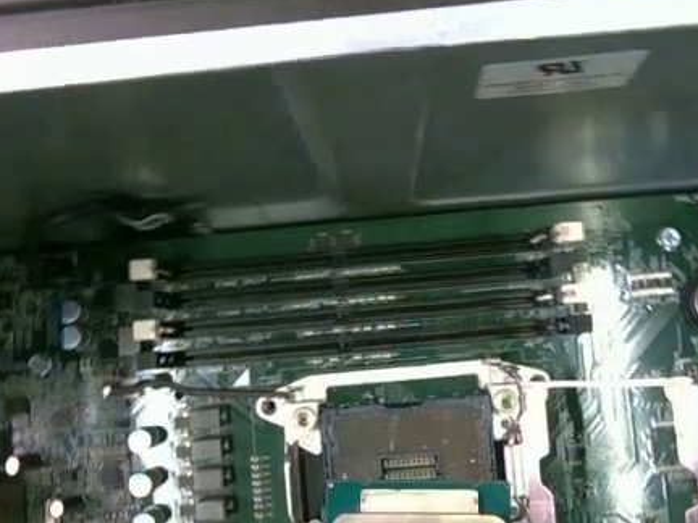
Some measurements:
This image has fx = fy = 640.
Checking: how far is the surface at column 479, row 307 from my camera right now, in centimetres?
Roughly 22.1 cm

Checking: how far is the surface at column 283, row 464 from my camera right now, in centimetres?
Roughly 22.0 cm

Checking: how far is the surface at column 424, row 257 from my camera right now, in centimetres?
Roughly 22.5 cm

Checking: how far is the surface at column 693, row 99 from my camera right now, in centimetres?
Roughly 14.0 cm

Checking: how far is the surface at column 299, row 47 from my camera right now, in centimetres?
Roughly 8.3 cm

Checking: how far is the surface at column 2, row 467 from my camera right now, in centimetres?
Roughly 22.6 cm

